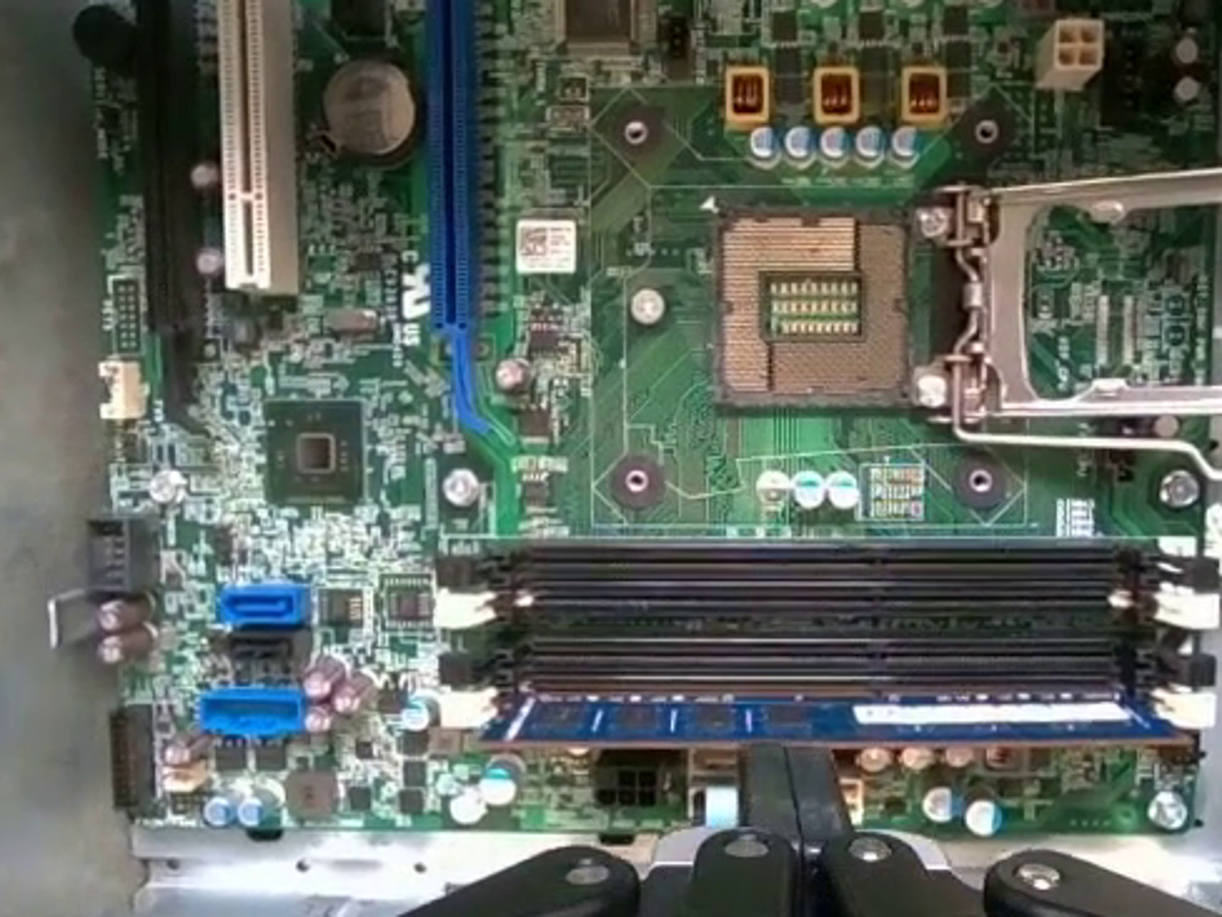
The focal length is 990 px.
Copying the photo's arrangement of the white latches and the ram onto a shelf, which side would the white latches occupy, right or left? left
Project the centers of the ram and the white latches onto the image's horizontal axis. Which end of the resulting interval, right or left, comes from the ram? right
